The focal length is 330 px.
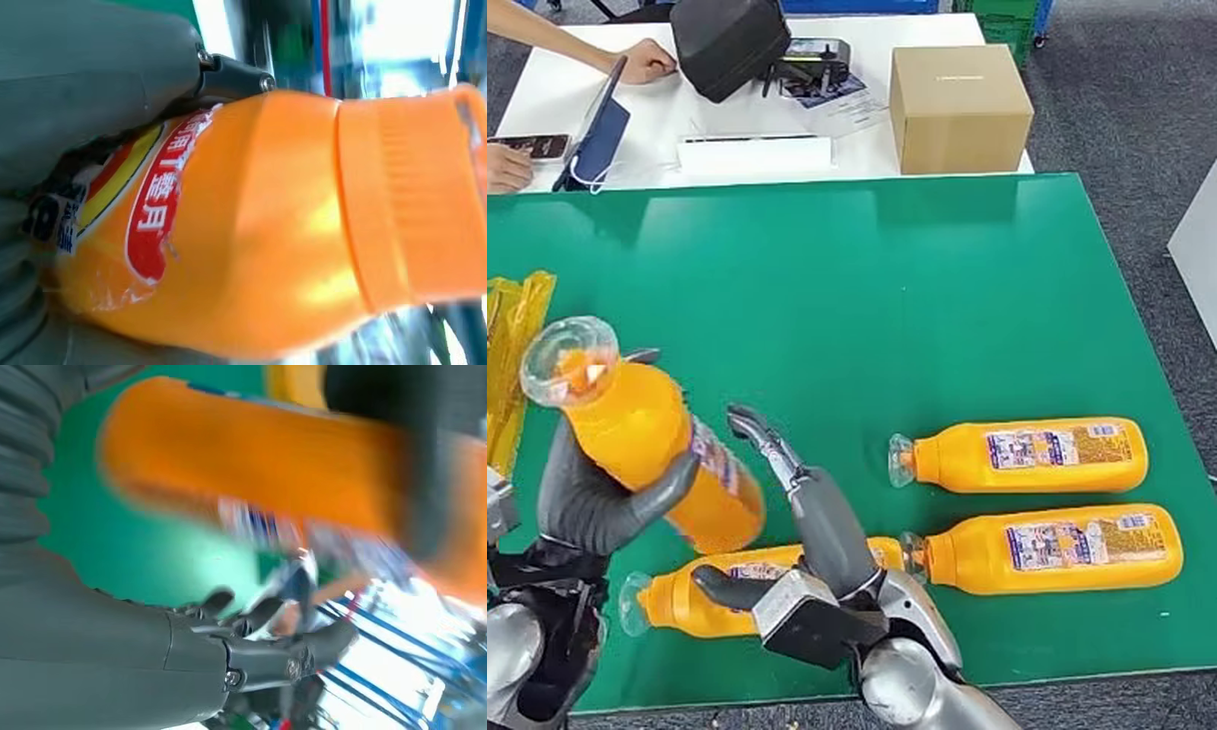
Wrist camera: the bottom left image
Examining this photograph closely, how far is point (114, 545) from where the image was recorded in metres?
0.406

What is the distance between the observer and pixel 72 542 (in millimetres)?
361

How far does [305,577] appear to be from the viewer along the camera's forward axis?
0.902 m

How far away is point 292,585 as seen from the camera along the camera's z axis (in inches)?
38.07

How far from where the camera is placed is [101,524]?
38.0 centimetres
